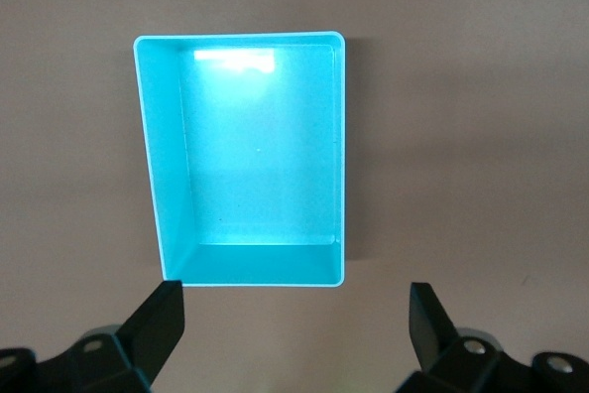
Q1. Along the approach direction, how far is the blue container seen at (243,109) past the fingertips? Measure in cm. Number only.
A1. 40.0

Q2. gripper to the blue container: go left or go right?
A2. left

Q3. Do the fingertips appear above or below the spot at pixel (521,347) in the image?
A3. above

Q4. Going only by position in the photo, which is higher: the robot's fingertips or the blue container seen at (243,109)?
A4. the blue container seen at (243,109)

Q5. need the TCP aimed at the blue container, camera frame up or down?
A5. up

